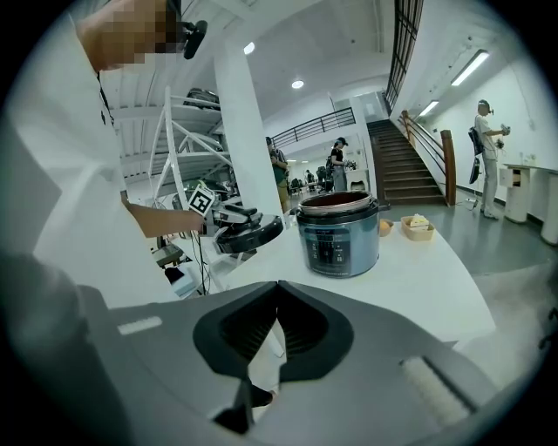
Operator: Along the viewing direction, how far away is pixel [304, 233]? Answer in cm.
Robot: 34.1cm.
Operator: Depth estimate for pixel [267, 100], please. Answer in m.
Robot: 5.034m.
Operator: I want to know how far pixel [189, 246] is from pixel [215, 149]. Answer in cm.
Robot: 113.9cm.
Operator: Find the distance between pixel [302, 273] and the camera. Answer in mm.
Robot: 418mm.
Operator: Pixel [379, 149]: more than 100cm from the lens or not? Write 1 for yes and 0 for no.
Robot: 1
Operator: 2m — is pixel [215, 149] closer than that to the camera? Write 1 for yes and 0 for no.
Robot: 1
